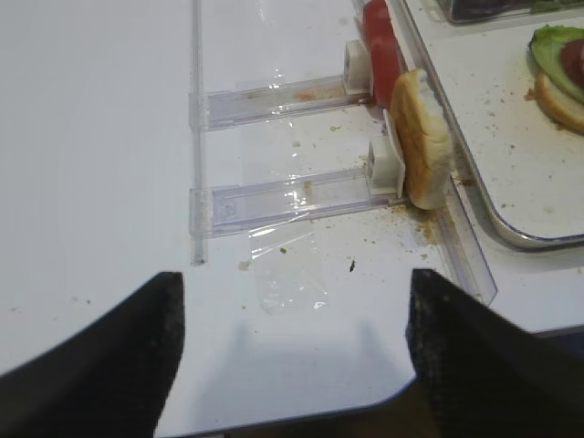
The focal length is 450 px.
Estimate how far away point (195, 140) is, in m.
0.37
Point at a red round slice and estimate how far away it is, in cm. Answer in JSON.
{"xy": [380, 36], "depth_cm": 32.5}
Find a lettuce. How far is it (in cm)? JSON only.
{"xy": [548, 41], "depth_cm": 35.9}
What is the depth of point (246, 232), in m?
0.32
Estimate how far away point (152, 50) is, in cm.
43.8
